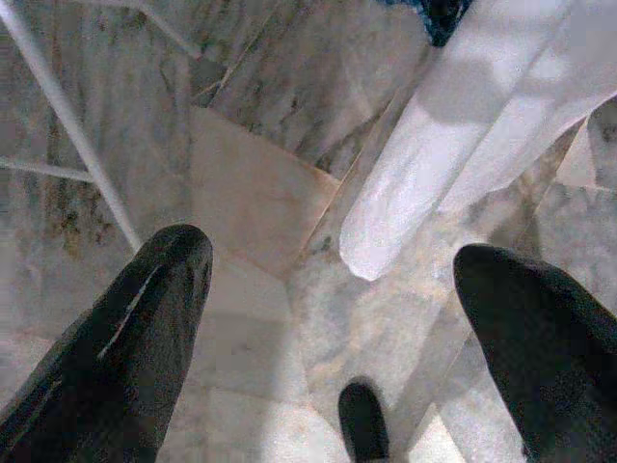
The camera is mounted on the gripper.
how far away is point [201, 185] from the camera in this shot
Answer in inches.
The depth at point [201, 185] is 28.4 inches.
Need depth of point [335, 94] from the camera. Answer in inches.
From the lens, point [335, 94] is about 28.3 inches away.
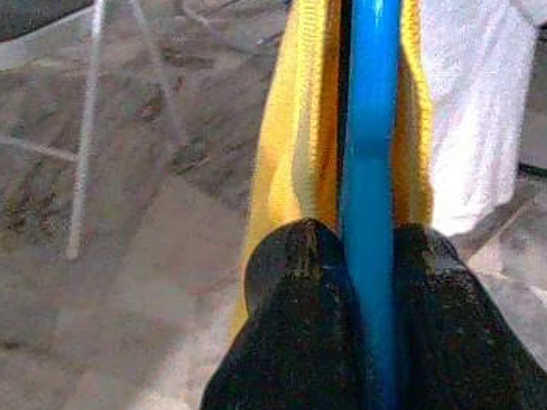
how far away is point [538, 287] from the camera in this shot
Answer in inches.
The depth at point [538, 287] is 41.9 inches.
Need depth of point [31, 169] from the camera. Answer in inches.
From the lens, point [31, 169] is about 54.9 inches away.
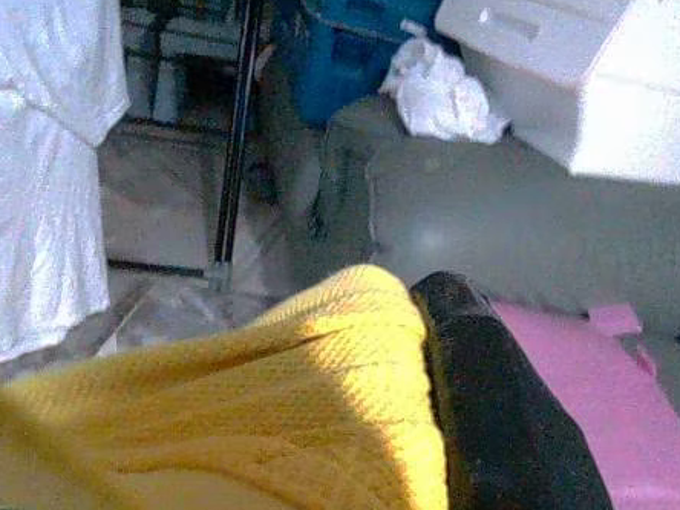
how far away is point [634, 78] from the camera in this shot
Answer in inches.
The depth at point [634, 78] is 30.0 inches.
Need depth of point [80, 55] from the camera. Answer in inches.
From the lens, point [80, 55] is about 33.7 inches away.
